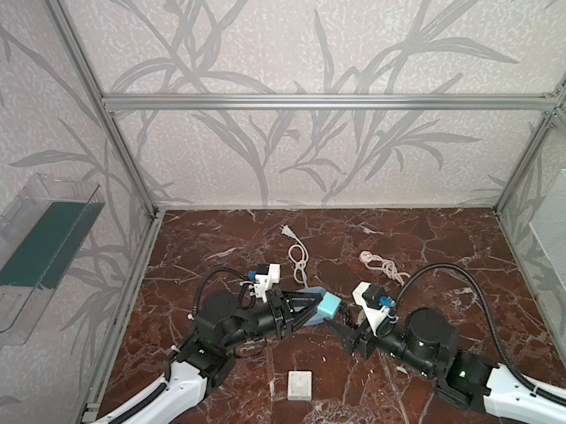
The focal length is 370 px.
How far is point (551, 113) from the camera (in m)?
0.983
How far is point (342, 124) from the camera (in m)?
1.055
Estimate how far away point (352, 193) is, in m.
1.247
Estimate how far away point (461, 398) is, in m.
0.552
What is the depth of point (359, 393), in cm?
85.4
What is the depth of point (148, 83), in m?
0.945
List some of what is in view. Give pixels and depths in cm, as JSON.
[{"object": "white charger adapter", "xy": [300, 388], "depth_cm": 83.5}]
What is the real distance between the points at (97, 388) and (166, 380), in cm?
48.4
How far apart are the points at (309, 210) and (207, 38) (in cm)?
58.7
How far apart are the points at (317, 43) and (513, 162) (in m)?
0.712
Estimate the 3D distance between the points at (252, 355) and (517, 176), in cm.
96.4
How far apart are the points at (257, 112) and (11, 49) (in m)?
0.529
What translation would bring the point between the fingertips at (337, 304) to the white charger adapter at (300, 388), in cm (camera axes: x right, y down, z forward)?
-7.7, 21.3, 12.1
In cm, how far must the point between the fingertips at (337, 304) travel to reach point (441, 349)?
22.3
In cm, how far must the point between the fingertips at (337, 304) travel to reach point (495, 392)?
29.9
